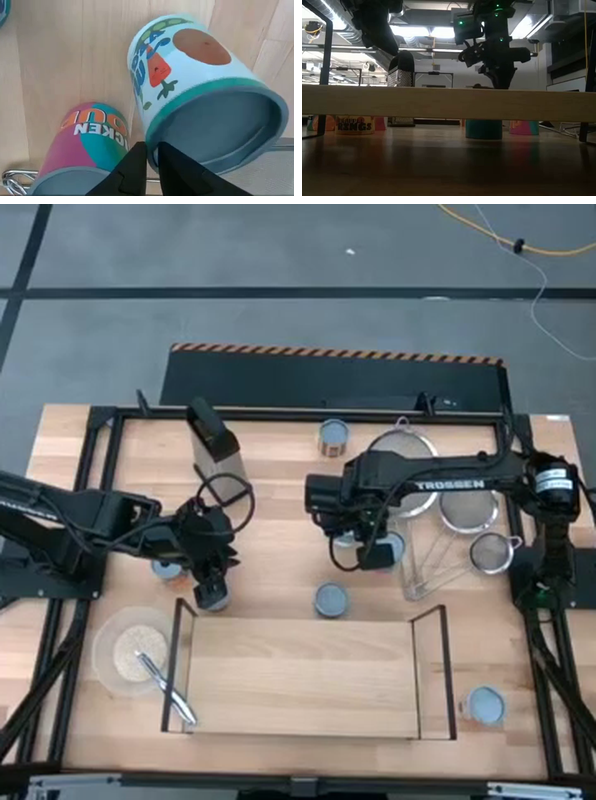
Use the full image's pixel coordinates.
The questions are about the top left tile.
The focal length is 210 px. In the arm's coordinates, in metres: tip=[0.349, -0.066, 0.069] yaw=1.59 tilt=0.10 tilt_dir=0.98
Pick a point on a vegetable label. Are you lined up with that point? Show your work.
Vegetable label: pixel (207, 86)
Spot straight below the gripper: (132, 100)
Gap right in the picture ~ 0.022 m
Gap up in the picture ~ 0.038 m
Picture right, in the arm's axes = (cos(yaw), sin(yaw)) = (cos(1.59), sin(1.59)) = (-0.019, 1.000)
Picture up, in the arm's axes = (-sin(yaw), cos(yaw)) = (-1.000, -0.019)
Move = gap right * picture right + gap up * picture up = 0.022 * (-0.019, 1.000) + 0.038 * (-1.000, -0.019) = (-0.038, 0.021) m
Goal = tip + move = (0.349, -0.066) + (-0.038, 0.021) = (0.311, -0.045) m
Distance to move = sqrt((-0.038)**2 + 0.021**2) = 0.043 m
Lined up (within 0.02 m)? 0.043 >= 0.02, so no
